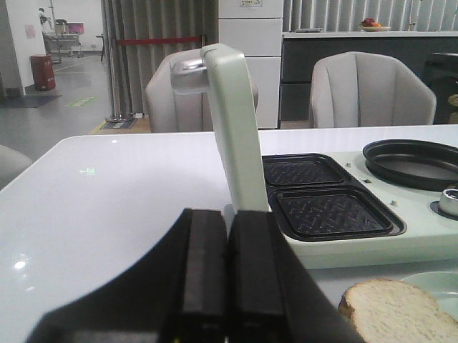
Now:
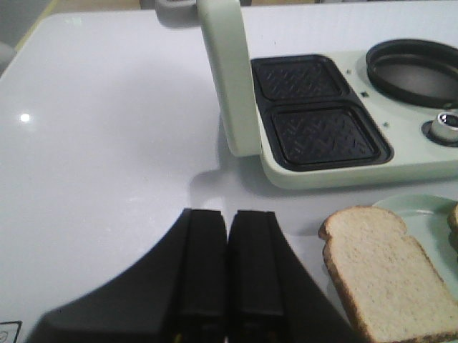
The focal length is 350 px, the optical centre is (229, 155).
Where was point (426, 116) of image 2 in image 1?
[432, 197]
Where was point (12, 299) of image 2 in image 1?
out of view
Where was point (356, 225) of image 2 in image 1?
[380, 299]
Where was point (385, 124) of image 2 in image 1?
[392, 203]
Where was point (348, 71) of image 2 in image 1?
[347, 165]
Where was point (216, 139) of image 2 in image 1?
hidden
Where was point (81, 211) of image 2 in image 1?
[71, 293]
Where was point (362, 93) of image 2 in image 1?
[364, 181]
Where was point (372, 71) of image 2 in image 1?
[371, 161]
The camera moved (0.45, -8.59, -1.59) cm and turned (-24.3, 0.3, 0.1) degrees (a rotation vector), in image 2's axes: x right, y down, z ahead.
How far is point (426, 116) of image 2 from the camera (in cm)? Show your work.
Match in image 1: (432, 197)
Lens distortion: small
With the camera's turn undone = (432, 197) rotated by (24.3, -0.3, -0.1) degrees = (438, 45)
Parallax in y = 45 - 116 = -71 px
Pixels from centre = 45 - 155 = -110 px
Depth = (focal length * move down - pixels from centre * move ahead) / parallax = (350 * (-8.59) - (-110) * (-1.59)) / (-71) = (-3006.5 - 174.9) / (-71) = -3181.4 / (-71) = 44.8 cm
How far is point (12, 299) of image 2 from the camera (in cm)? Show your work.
Match in image 1: out of view, so can't triangulate
Depth by eye ≈ 34.3 cm
